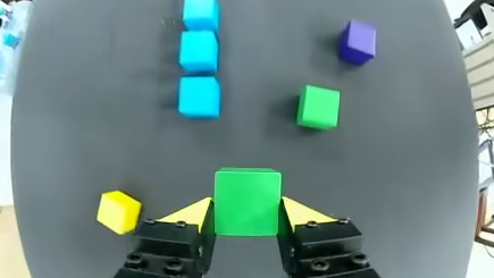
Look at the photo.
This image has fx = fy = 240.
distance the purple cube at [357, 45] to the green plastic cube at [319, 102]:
2.7 inches
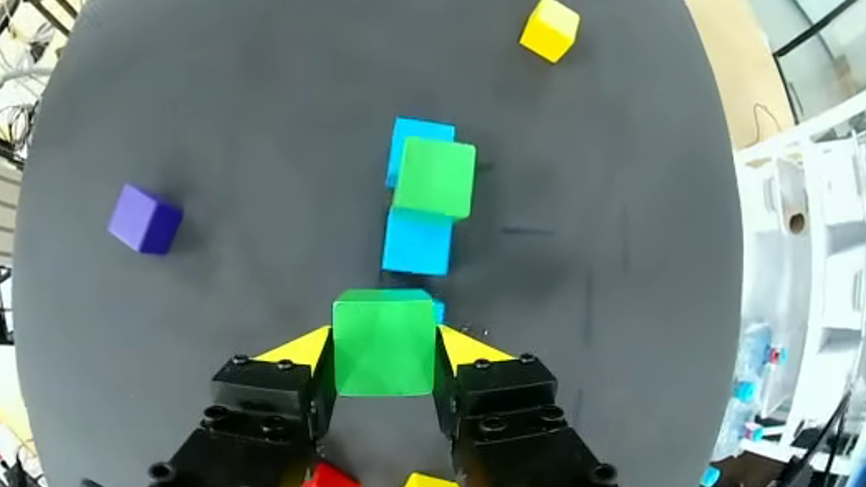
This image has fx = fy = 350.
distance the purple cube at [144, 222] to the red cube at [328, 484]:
6.8 inches
